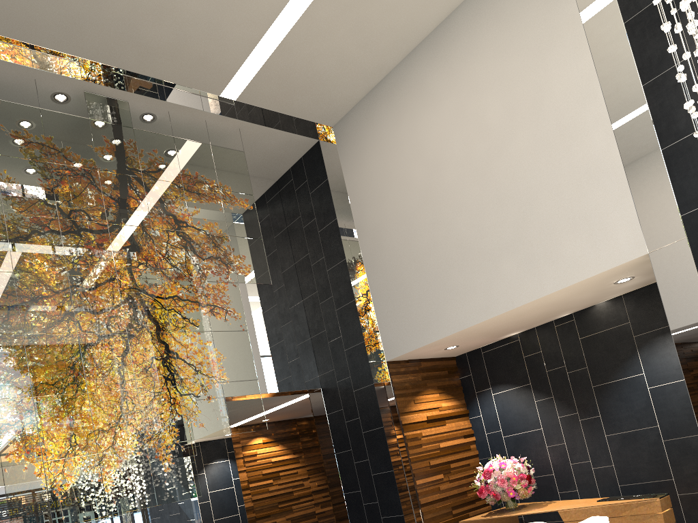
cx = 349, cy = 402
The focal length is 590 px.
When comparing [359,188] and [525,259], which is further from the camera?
[359,188]

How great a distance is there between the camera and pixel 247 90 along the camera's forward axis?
6.52 meters

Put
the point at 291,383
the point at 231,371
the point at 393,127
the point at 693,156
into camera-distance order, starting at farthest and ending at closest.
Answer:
the point at 291,383 > the point at 393,127 > the point at 231,371 > the point at 693,156

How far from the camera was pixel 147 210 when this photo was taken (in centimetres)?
614

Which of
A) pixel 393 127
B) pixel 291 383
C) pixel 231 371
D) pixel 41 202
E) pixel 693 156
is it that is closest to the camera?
pixel 693 156

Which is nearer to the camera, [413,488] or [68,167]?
[68,167]

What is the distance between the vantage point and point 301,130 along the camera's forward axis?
7.49 meters

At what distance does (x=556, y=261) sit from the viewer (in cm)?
540

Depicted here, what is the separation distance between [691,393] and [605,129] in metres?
2.32

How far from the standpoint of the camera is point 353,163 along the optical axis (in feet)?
24.1

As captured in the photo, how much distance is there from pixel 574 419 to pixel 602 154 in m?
2.95

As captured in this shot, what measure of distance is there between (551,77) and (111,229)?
4.39m

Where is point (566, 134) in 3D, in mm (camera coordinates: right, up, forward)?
(1930, 2385, 5225)

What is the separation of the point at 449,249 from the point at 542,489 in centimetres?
313

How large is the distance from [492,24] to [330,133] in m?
2.53

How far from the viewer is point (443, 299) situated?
6445 mm

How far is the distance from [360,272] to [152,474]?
3586 millimetres

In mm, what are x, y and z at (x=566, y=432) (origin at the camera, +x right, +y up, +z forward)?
(2544, -354, 6889)

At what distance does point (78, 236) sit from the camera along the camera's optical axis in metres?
5.61

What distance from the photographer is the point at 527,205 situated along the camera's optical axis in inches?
220

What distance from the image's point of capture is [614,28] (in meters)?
4.83

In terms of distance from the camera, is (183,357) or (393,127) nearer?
(183,357)

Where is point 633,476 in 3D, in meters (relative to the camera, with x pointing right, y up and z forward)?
(3.07, -0.80, 6.34)
